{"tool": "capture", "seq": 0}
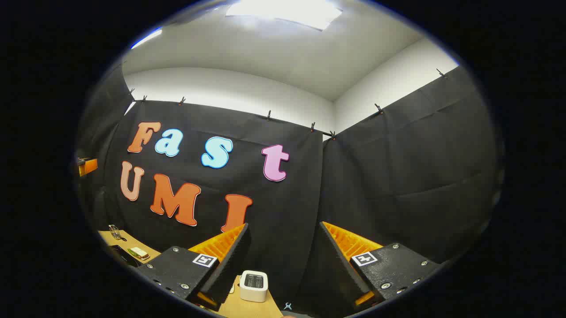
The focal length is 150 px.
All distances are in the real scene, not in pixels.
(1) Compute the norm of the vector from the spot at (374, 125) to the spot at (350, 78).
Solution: Approximately 212.0 centimetres
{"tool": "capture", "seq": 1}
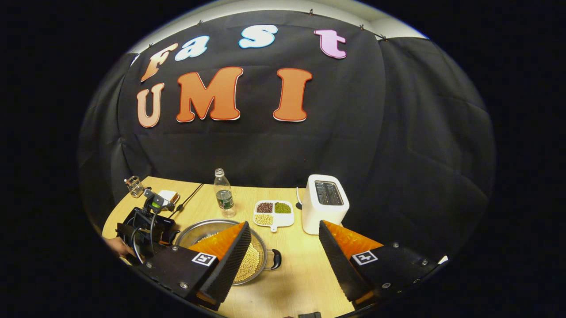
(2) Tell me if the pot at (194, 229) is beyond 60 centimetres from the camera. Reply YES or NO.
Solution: NO
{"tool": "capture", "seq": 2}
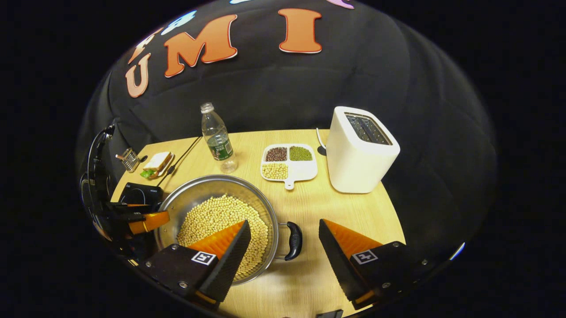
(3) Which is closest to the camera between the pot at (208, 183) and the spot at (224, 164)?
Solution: The pot at (208, 183)
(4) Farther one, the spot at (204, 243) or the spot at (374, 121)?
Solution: The spot at (374, 121)
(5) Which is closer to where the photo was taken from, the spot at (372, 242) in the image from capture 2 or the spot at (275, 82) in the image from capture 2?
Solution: The spot at (372, 242) in the image from capture 2
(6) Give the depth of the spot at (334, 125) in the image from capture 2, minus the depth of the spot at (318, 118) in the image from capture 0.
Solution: -222.6 centimetres
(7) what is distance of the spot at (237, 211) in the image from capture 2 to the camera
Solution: Approximately 28.6 centimetres
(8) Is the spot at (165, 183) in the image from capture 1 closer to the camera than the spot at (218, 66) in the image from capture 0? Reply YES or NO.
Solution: YES
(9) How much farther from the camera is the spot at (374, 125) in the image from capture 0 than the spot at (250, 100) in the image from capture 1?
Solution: 18.6 centimetres
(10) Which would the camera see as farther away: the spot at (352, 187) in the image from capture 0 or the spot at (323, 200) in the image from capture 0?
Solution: The spot at (323, 200) in the image from capture 0
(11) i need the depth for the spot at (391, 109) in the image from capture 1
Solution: Approximately 59.9 centimetres
